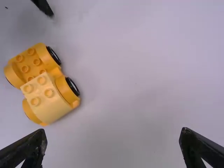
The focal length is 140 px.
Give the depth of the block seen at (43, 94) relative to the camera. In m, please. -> The block seen at (43, 94) sits about 0.141 metres away.
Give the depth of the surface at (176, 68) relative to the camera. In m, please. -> The surface at (176, 68) sits about 0.186 metres away.
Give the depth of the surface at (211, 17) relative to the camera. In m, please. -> The surface at (211, 17) sits about 0.198 metres away.
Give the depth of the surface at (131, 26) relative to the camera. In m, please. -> The surface at (131, 26) sits about 0.196 metres away.
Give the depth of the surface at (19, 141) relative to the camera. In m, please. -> The surface at (19, 141) sits about 0.074 metres away.
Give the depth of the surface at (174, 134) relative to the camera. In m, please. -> The surface at (174, 134) sits about 0.173 metres away.
